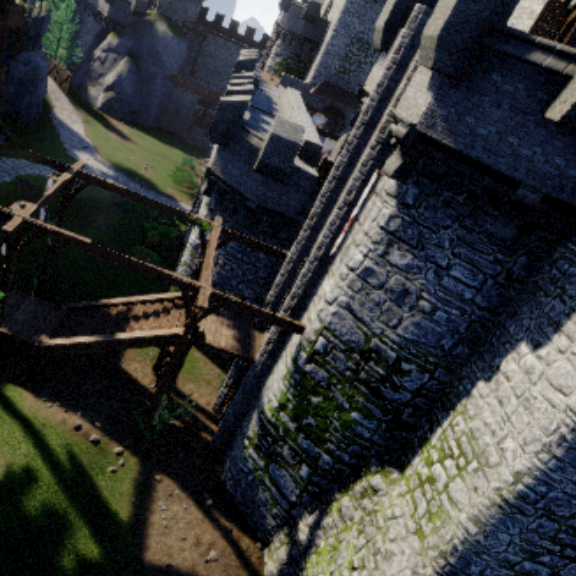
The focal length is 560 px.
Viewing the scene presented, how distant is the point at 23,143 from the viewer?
139 ft

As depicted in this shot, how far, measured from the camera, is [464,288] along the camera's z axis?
596 inches

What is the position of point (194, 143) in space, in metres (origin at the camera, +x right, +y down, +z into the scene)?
(-11.01, -16.31, 64.40)

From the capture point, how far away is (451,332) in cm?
1565

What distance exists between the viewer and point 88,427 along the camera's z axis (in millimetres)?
19170

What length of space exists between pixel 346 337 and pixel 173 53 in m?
55.0

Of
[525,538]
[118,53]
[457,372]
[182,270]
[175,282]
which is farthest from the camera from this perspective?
[118,53]

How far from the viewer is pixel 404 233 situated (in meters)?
15.8

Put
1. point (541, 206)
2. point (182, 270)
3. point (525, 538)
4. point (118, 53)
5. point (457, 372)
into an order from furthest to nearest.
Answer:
point (118, 53), point (182, 270), point (457, 372), point (541, 206), point (525, 538)

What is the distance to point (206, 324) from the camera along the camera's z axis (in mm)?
21182

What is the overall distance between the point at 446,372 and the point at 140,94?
180ft

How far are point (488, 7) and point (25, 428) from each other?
1729 cm

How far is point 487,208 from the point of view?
14.6 m

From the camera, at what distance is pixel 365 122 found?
1982 cm

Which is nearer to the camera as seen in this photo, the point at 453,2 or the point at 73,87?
the point at 453,2

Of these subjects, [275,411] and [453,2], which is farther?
[275,411]

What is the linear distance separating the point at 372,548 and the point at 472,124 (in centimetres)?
1079

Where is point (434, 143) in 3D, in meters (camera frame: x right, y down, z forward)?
(3.37, -3.45, 14.84)

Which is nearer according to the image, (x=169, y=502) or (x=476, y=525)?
(x=476, y=525)

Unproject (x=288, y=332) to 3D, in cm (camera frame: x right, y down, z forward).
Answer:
(-14, 157, 1981)

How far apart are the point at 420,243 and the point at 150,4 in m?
62.4

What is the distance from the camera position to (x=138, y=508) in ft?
57.5

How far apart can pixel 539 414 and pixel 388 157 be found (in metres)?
8.31
